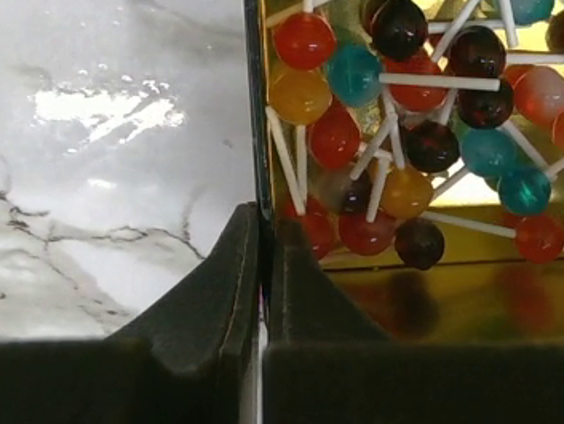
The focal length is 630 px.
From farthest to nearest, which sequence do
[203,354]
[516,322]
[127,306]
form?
[127,306], [516,322], [203,354]

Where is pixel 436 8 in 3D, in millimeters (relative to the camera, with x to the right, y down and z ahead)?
(39, -50, 150)

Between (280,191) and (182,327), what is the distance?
8.8 centimetres

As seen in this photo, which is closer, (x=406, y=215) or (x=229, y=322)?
(x=229, y=322)

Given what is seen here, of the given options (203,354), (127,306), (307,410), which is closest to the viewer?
(307,410)

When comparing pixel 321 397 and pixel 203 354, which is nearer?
pixel 321 397

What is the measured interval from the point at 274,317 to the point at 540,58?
0.111 m

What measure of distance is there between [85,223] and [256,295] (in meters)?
0.103

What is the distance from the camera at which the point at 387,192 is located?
0.167 meters

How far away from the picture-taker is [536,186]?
16.6 centimetres

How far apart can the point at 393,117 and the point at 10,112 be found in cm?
10.3

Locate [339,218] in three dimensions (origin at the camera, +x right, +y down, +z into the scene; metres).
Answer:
(0.016, 0.002, 0.173)

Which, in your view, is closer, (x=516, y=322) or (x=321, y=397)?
(x=321, y=397)

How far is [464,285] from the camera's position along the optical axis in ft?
0.582

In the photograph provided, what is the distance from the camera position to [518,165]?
0.552 ft

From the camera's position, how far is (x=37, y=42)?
0.160 meters

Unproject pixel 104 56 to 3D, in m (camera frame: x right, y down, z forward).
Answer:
(-0.046, -0.041, 0.163)

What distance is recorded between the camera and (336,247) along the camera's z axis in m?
0.178

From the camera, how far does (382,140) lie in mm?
162

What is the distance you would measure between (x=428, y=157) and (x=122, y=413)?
13.4 cm

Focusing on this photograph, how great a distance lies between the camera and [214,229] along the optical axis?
0.188 meters

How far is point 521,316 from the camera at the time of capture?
0.168 metres

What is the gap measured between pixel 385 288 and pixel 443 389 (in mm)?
148
